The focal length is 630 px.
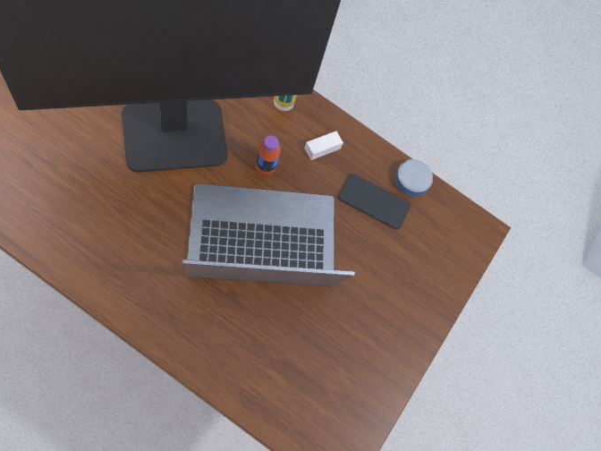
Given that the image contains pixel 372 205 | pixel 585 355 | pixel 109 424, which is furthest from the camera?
pixel 585 355

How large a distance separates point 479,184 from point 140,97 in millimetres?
1541

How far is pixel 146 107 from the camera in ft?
4.720

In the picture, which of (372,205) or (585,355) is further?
(585,355)

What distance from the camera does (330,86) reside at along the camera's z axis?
2.482 metres

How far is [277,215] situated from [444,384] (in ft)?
3.468

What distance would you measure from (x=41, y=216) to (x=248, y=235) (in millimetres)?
423

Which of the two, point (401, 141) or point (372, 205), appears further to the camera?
point (401, 141)

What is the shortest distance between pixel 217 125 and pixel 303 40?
0.352m

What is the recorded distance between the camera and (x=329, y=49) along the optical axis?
2.547m

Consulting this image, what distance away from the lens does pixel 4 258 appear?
204.1 cm

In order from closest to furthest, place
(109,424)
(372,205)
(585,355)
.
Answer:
1. (372,205)
2. (109,424)
3. (585,355)

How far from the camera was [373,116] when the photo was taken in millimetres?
2461

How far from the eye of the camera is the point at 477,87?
2.598 meters

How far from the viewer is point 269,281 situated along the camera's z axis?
1.319m

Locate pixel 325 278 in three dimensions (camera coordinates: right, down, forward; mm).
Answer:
(48, 104, 1231)

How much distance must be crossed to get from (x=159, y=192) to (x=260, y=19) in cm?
46.2

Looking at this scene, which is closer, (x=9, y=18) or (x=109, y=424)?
(x=9, y=18)

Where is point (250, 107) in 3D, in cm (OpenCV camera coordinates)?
(-11.7, -27.7, 149.4)

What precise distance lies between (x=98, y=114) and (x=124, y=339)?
51.3cm

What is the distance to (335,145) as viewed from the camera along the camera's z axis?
1457 millimetres

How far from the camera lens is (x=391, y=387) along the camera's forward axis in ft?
4.267

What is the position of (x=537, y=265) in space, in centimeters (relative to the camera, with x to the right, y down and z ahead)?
(89.0, 14.9, 233.4)
